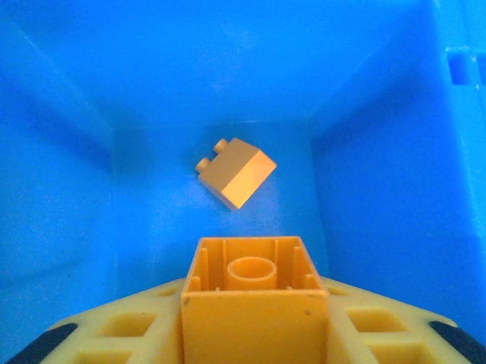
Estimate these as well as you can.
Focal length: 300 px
Query: Move the end effector until it points at the blue tray at 380,190 — how far in each direction, sideways and vertical (centimetres)?
Result: 6.0 cm to the right / 0.9 cm up
Query: How far does the orange brick at 255,299 sit from the gripper fingertips (centimetres)?
Result: 3.0 cm
Query: tcp to the blue tray at 380,190 along the approach axis, how far
Measure in centimetres.
Result: 5.4 cm
